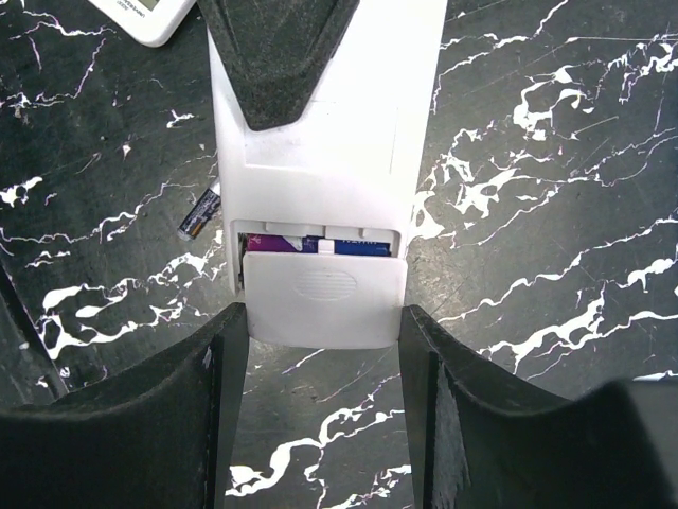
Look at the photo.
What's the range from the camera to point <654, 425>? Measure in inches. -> Approx. 1.3 in.
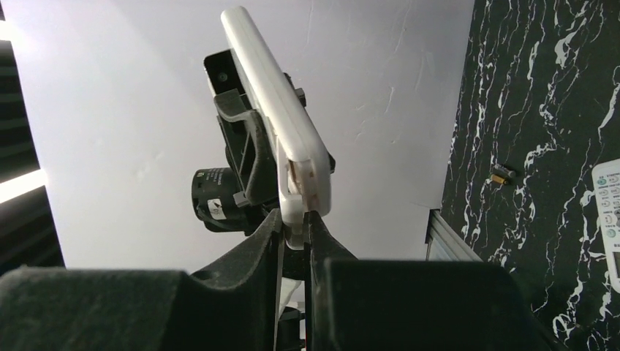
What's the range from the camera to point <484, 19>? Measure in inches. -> Approx. 23.1 in.
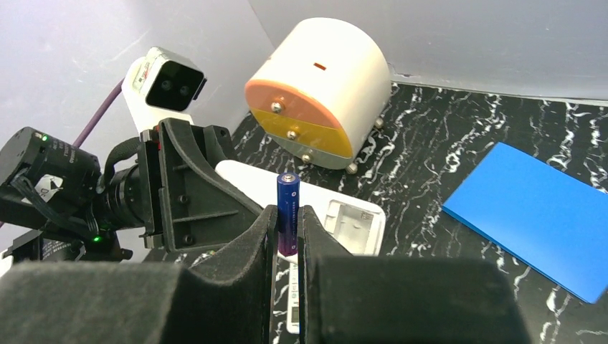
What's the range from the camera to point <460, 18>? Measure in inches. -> Approx. 22.4 in.
